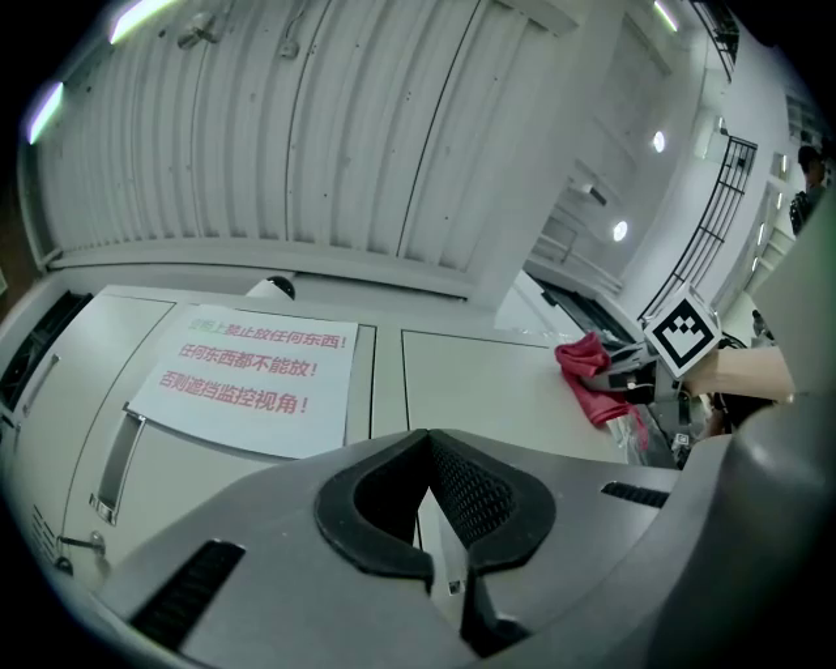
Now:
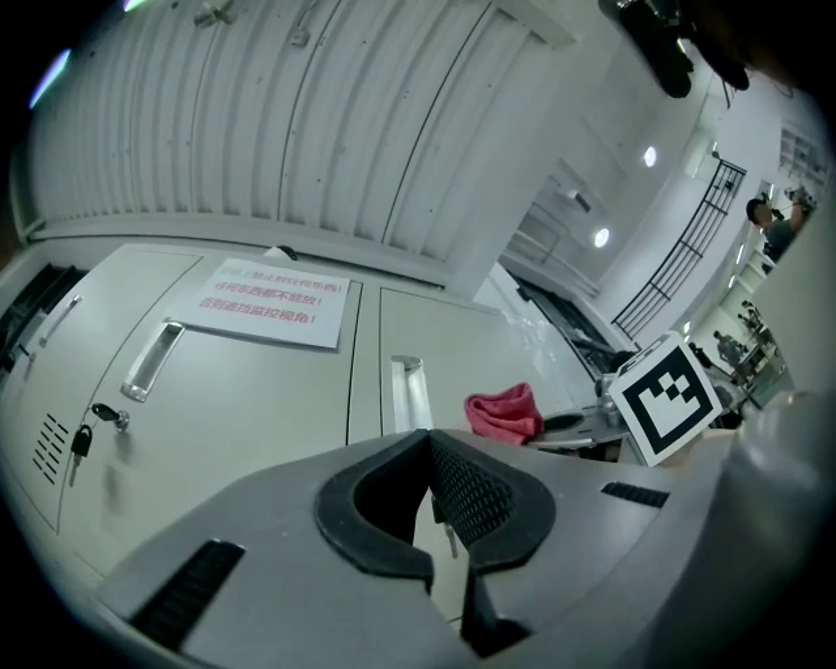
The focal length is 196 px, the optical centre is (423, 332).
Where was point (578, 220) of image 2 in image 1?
[594, 214]
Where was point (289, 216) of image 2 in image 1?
[297, 235]
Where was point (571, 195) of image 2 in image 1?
[585, 189]
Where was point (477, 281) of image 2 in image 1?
[501, 291]
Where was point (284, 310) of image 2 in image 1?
[262, 390]
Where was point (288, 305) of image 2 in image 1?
[268, 379]
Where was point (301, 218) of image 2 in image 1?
[310, 237]
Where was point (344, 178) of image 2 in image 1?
[351, 191]
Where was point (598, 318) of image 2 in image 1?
[624, 315]
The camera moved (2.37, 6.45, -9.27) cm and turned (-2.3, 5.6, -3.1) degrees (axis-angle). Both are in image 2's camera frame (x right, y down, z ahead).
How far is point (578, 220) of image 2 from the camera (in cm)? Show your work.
Match in image 1: (594, 214)
Lens distortion: too large to triangulate
Depth by eye ~ 311.0 cm
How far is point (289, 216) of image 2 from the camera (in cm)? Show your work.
Match in image 1: (297, 235)
Lens distortion: too large to triangulate
Depth by eye ~ 104.0 cm
